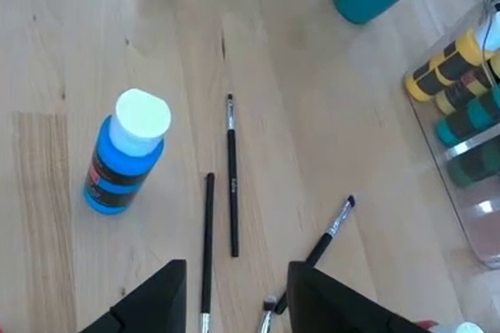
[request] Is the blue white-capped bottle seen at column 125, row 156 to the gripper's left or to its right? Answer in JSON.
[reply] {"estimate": "left"}
